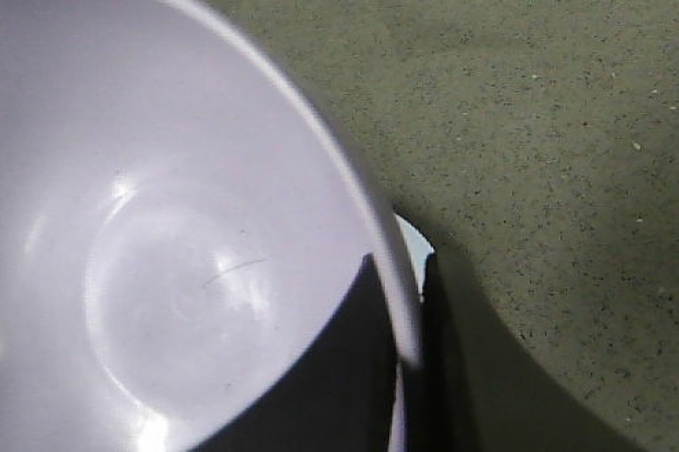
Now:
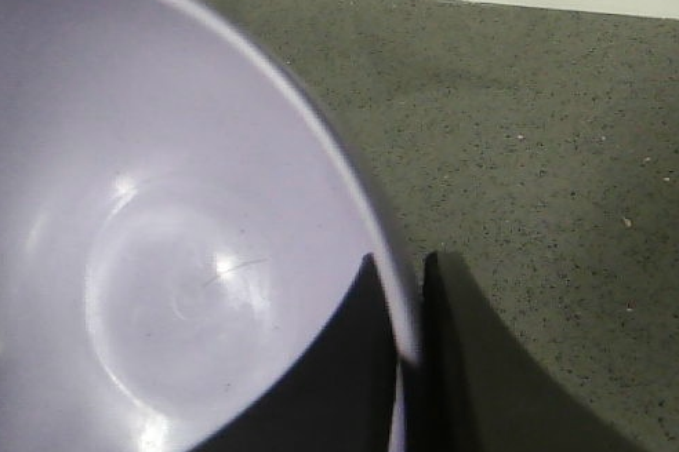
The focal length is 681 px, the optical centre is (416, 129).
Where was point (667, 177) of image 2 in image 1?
[673, 106]
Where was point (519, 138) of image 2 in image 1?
[534, 77]
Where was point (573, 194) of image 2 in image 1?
[585, 124]
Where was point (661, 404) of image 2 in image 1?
[669, 298]
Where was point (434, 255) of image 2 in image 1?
on the gripper
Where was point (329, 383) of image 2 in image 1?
on the gripper
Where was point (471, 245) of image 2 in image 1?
[490, 171]
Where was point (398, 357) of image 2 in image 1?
on the gripper
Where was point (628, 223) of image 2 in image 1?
[637, 147]
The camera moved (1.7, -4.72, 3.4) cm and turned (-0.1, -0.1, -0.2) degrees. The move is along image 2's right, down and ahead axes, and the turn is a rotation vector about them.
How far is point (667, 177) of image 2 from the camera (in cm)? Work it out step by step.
In image 1: (673, 106)
Lens distortion: small
Corrected for the turn = (673, 106) rotated by (0.1, 0.1, 0.2) degrees = (674, 106)
Disparity in y = 106 - 177 = -71 px
Pixels from centre = 106 - 129 = -23 px
Depth = (focal length * move down - pixels from centre * move ahead) / disparity = (681 * (-4.72) - (-23) * 3.4) / (-71) = (-3214.32 - (-78.2)) / (-71) = -3136.12 / (-71) = 44.2 cm
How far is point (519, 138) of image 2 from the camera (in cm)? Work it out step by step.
In image 1: (534, 77)
Lens distortion: small
Corrected for the turn = (534, 77) rotated by (0.1, 0.1, 0.2) degrees = (535, 76)
Disparity in y = 76 - 138 = -62 px
Pixels from centre = 76 - 129 = -53 px
Depth = (focal length * move down - pixels from centre * move ahead) / disparity = (681 * (-4.72) - (-53) * 3.4) / (-62) = (-3214.32 - (-180.2)) / (-62) = -3034.12 / (-62) = 48.9 cm
